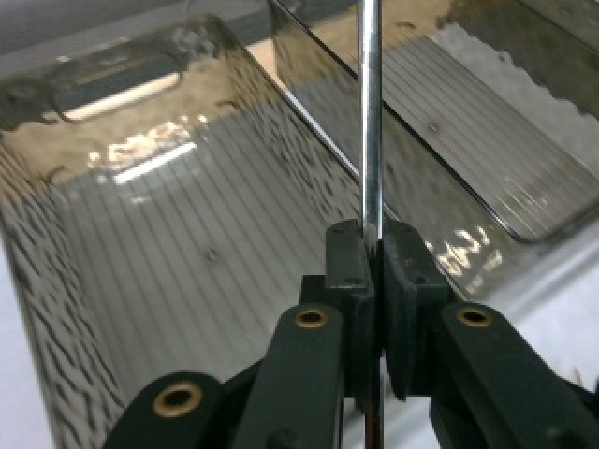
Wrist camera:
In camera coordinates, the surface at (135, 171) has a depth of 0.304 metres.
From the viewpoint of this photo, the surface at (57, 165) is 0.305 metres away.
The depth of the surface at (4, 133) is 0.265 metres.
